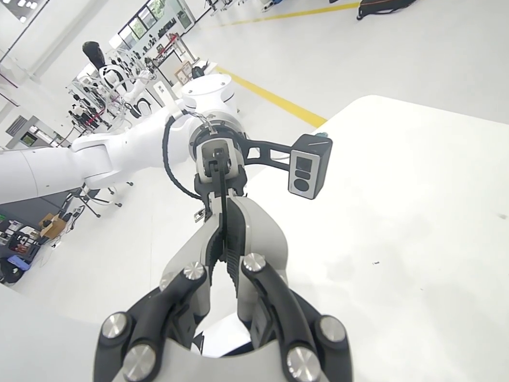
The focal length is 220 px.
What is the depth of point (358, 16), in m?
2.30
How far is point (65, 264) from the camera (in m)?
3.15
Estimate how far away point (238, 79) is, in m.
3.42
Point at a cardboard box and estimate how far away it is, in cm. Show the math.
Position in the image: (53, 230)
Edges: (42, 235), (59, 218)
Size in the image = √((59 − 42)² + (235 − 218)²) = 24 px
True size ≈ 43.1 cm
Distance = focal length × true size ÷ size in the image = 220 × 43.1 ÷ 24 = 395.1 cm
